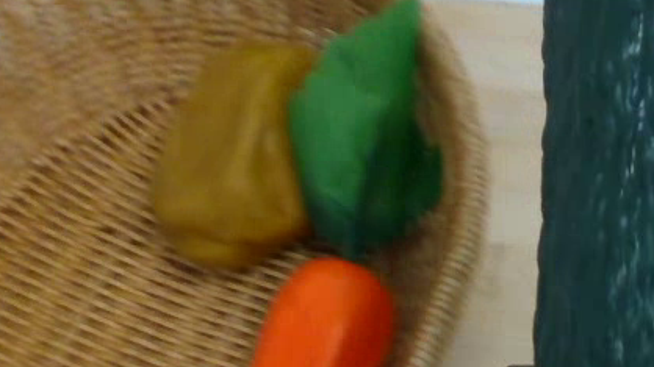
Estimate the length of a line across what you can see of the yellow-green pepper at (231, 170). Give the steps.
Actual span ≈ 8.2 cm
Opposite edges: (228, 267), (236, 47)
Span in pixels = √((236 − 228)² + (267 − 47)²) = 220 px
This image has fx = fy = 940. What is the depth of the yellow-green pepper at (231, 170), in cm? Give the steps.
Distance from the camera = focal length × actual span ÷ span in pixels = 940 × 8.2 ÷ 220 = 35.0 cm
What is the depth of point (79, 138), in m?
0.409
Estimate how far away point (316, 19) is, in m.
0.389
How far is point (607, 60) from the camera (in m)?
0.157
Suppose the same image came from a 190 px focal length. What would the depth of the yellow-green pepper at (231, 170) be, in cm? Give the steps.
Distance from the camera = focal length × actual span ÷ span in pixels = 190 × 8.2 ÷ 220 = 7.1 cm
